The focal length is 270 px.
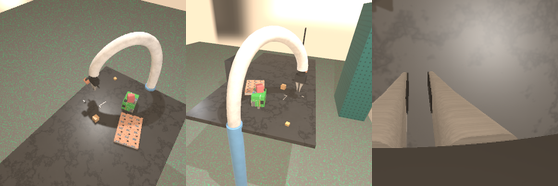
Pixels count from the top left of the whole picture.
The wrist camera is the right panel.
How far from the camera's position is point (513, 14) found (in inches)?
8.79

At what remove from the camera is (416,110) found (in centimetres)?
25.3

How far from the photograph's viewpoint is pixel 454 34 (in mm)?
223

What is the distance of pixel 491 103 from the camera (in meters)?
0.263

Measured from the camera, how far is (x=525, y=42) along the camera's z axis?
23.8 cm

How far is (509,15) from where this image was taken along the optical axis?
22.3cm
